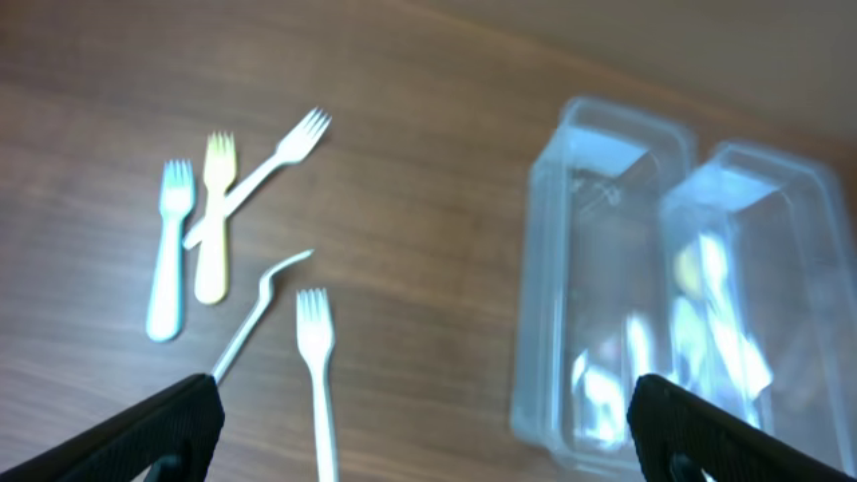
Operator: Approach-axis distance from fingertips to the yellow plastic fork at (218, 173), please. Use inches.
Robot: Around 12.6 in forward.
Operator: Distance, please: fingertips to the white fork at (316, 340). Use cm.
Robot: Estimated at 29.2 cm.
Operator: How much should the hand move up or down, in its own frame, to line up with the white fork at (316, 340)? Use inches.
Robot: The up/down move of the end effector in its own frame that lines it up with the white fork at (316, 340) is 6.5 in down.
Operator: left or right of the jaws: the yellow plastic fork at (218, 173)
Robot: The answer is left.
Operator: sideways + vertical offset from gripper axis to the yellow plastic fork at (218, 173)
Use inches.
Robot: The gripper should go 7.7 in left and 1.9 in down.
